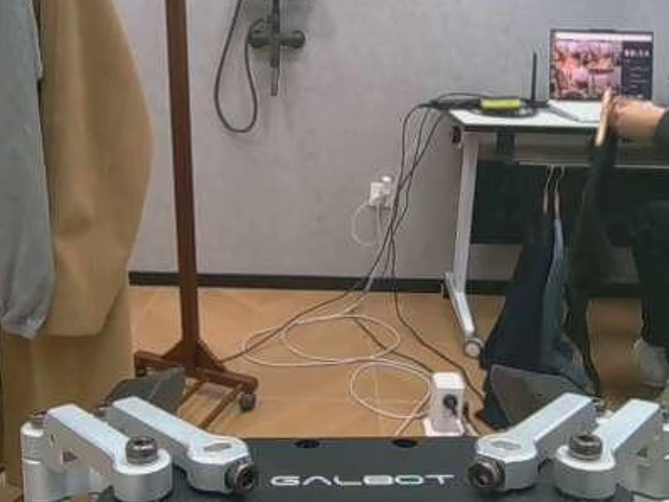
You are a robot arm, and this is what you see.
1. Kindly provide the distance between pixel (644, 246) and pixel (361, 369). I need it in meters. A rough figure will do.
0.87 meters
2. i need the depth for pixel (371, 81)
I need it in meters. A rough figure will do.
2.34 meters
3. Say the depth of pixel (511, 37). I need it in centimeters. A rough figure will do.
230 centimeters
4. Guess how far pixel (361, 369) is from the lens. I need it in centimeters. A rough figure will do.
205 centimeters
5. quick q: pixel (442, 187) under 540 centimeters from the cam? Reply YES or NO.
YES
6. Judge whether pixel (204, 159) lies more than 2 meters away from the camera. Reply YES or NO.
YES
